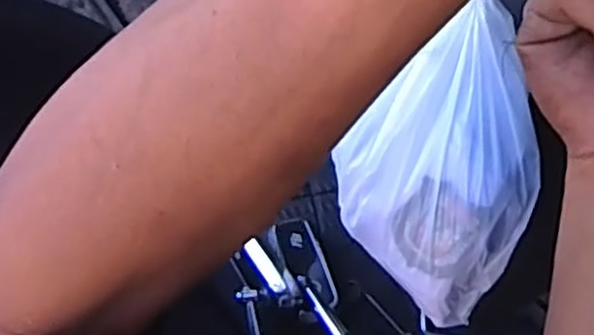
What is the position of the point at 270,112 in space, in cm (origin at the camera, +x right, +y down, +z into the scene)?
(-0.8, -1.6, 21.9)

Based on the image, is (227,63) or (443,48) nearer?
(227,63)

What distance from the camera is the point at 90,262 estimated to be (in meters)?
0.230

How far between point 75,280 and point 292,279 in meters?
0.416

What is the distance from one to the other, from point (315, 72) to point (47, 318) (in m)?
0.115

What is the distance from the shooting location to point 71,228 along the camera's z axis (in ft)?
0.738

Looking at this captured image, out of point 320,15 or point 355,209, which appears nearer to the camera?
point 320,15

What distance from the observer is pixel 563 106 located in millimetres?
290

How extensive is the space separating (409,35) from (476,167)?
24.0 cm

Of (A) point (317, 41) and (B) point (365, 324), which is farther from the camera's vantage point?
(B) point (365, 324)

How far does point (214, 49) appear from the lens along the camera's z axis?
8.59 inches

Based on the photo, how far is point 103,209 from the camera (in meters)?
0.223

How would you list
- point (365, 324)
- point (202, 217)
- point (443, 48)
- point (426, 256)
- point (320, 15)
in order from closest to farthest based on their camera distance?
point (320, 15), point (202, 217), point (443, 48), point (426, 256), point (365, 324)

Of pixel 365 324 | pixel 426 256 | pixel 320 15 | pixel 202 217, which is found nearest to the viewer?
pixel 320 15

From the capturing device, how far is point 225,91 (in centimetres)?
21.8

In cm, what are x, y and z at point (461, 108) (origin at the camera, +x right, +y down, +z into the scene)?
(9.9, -3.6, 44.0)

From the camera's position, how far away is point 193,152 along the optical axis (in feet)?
0.723

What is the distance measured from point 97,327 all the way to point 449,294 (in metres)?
0.304

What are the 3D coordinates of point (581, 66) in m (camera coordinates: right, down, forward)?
(0.111, -0.039, 0.282)

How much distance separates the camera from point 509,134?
445mm

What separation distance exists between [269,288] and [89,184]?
1.406 feet

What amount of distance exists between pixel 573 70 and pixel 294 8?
12.9 cm

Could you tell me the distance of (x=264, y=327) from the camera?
0.623 m
